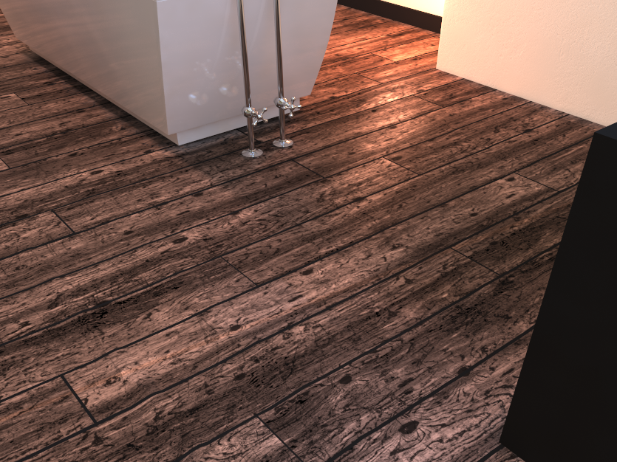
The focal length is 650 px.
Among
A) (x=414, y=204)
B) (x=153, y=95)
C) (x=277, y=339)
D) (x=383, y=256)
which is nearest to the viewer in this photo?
(x=277, y=339)

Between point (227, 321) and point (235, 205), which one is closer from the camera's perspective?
point (227, 321)

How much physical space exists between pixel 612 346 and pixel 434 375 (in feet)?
1.99

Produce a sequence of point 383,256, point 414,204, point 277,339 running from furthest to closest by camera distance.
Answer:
1. point 414,204
2. point 383,256
3. point 277,339

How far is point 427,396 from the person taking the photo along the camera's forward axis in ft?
5.19

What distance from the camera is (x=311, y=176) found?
100 inches

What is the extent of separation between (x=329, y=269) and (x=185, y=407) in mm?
661

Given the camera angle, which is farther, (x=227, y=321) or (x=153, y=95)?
(x=153, y=95)

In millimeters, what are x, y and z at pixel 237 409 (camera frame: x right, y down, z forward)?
(-170, 430, 1558)

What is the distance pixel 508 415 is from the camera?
4.58ft

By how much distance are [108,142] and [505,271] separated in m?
1.75

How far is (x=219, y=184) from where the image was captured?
8.22 ft

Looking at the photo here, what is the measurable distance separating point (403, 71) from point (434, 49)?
45 centimetres

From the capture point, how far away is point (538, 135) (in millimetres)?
2858

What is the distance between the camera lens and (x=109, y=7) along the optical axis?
2.53 metres

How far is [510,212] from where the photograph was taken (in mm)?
2306

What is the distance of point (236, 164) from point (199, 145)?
0.26 meters

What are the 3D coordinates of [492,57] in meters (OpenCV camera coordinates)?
(0.92, -0.86, 3.29)

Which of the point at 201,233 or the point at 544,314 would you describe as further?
the point at 201,233

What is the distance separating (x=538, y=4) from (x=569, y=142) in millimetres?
685

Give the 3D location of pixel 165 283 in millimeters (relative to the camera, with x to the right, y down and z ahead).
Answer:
(-431, 160, 1976)

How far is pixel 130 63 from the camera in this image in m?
2.60

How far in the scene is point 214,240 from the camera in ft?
7.12
